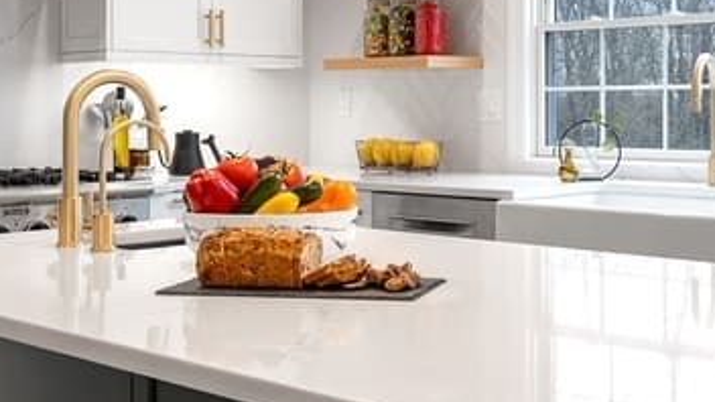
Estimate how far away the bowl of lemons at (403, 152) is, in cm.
491.8
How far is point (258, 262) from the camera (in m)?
1.951
